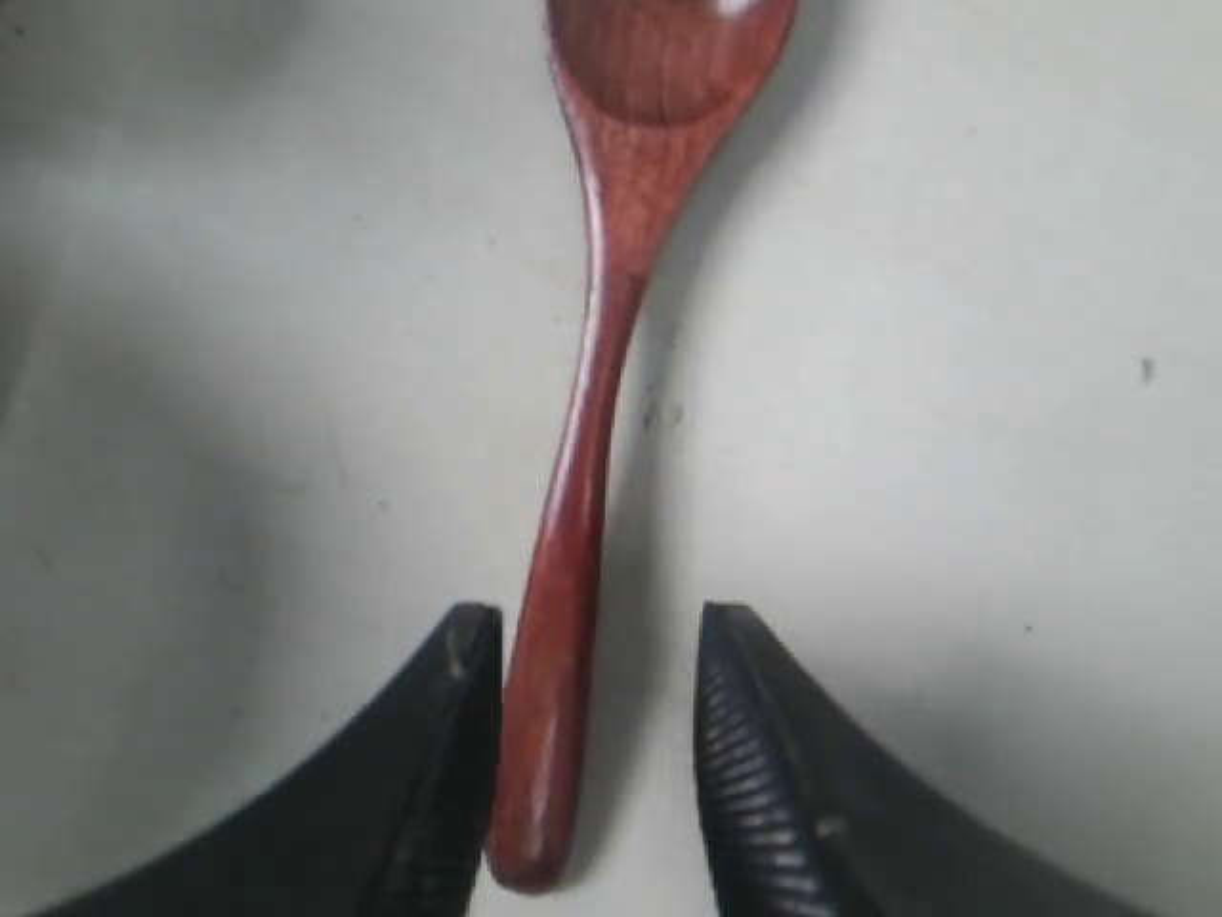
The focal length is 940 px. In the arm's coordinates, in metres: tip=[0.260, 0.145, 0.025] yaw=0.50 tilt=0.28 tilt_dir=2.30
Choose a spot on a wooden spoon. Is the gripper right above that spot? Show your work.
Wooden spoon: at (655, 75)
Going straight down, the gripper lands at: (615, 592)
Error right in the picture ≈ 0.004 m
Error up in the picture ≈ 0.082 m
Picture right, in the arm's axes = (cos(yaw), sin(yaw)) = (cos(0.50), sin(0.50)) = (0.878, 0.479)
Picture up, in the arm's axes = (-sin(yaw), cos(yaw)) = (-0.479, 0.878)
Move = error right × picture right + error up × picture up = 0.004 × (0.878, 0.479) + 0.082 × (-0.479, 0.878) = (-0.036, 0.074) m
Target = tip + move = (0.260, 0.145) + (-0.036, 0.074) = (0.224, 0.219) m
Length of the move = √((-0.036)² + 0.074²) = 0.082 m
Lined up (within 0.02 m)? 0.082 ≥ 0.02, so no
